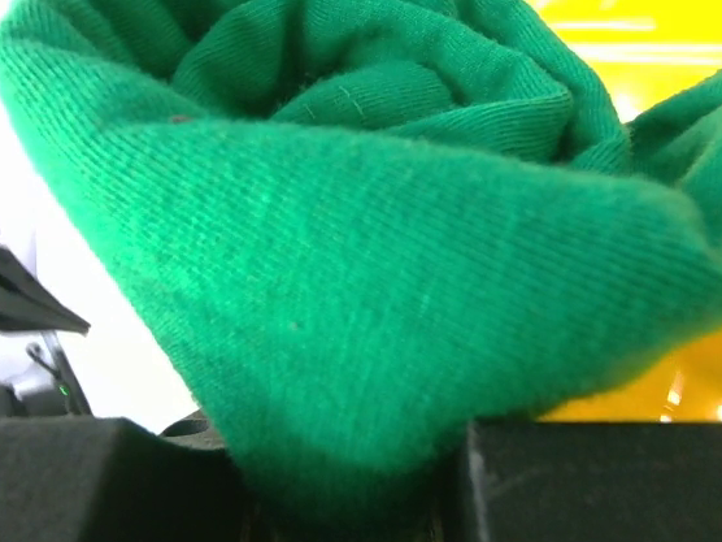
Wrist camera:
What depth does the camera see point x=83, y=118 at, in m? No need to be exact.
Roughly 0.06 meters.
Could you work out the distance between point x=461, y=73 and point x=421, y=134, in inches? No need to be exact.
About 1 inch.
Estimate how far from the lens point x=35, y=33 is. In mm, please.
That's 72 millimeters.
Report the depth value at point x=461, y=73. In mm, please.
Estimated at 100 millimeters.
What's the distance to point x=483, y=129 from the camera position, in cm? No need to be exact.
Its depth is about 9 centimeters.
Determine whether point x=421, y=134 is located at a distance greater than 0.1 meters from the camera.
No.
